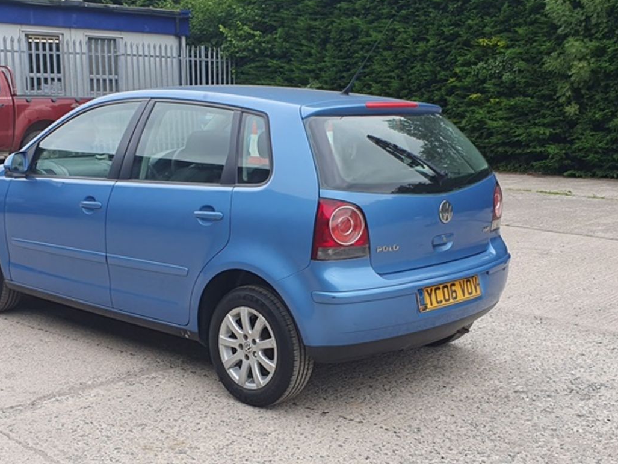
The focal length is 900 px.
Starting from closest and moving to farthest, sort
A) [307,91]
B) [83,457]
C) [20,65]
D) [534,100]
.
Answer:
[83,457], [307,91], [534,100], [20,65]

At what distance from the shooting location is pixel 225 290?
15.9 feet

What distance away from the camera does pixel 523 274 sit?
7946 millimetres

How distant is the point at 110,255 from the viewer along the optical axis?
5.32m

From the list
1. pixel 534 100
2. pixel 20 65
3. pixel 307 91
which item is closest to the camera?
pixel 307 91

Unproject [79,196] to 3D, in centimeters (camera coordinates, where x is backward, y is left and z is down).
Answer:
(-551, 140, -22)

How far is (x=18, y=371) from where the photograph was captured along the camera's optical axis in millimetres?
5087

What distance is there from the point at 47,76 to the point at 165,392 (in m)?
16.6

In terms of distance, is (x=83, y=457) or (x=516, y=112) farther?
(x=516, y=112)

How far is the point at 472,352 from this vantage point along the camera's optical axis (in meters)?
5.66

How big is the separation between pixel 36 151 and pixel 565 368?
11.9 ft

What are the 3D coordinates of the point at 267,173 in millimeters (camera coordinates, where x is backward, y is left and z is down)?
(-4639, 213, -300)

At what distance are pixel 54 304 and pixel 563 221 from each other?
636 cm

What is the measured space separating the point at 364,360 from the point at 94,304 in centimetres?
170

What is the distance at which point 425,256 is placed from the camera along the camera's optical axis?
4711mm

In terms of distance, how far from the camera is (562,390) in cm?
499

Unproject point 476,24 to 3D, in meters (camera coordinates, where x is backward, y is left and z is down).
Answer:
(-15.99, -2.91, -3.60)

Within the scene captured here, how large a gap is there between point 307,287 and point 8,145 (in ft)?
40.2

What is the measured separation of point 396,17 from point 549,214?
285 inches

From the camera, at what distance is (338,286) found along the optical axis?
4326 mm

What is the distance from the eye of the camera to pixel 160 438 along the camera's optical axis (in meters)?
4.18

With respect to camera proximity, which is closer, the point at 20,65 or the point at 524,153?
the point at 524,153

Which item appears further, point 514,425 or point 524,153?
point 524,153
